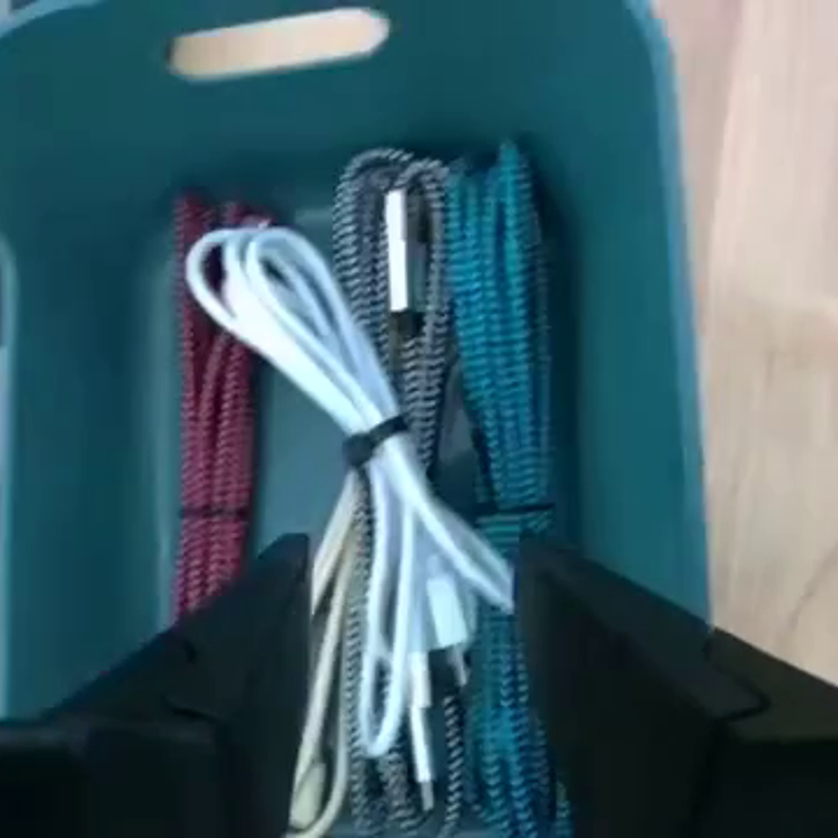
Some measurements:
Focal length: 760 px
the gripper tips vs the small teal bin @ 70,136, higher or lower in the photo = lower
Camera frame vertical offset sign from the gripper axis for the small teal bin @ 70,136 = up
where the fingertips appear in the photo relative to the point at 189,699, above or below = above
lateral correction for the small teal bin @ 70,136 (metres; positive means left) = 0.071
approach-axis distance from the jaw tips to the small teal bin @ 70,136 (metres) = 0.084
